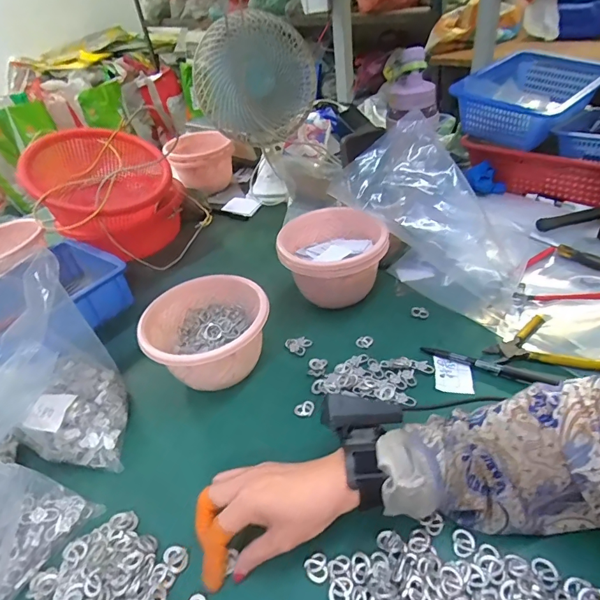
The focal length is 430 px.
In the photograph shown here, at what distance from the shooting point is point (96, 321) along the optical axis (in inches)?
25.22

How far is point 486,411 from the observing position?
0.367 meters

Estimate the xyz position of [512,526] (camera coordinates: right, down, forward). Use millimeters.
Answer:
(175, 186, 354)

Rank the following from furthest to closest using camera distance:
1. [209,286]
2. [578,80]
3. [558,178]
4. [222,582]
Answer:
1. [578,80]
2. [558,178]
3. [209,286]
4. [222,582]

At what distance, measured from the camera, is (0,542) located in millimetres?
385

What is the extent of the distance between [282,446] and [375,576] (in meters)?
0.149

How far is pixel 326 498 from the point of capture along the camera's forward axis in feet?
1.144

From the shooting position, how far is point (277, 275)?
650 millimetres

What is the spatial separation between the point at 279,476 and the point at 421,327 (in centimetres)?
30.1

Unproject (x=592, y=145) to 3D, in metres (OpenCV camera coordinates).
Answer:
(0.462, -0.245, 0.671)

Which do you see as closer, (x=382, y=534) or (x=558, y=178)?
(x=382, y=534)

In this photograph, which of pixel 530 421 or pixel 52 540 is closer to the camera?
pixel 530 421

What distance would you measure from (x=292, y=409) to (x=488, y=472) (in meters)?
0.218

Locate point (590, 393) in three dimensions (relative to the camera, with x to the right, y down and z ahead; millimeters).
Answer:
(229, 73, 337)

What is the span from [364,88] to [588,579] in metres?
2.669

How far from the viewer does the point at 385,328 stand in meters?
0.577

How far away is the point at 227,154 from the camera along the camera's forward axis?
96.7 centimetres

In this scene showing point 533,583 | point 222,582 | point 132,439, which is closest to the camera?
point 533,583

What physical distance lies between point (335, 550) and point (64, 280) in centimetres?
62.4

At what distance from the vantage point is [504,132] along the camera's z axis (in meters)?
0.762

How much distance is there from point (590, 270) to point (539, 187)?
23.0cm

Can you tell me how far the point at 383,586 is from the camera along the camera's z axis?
334 mm

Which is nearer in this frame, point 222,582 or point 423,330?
point 222,582
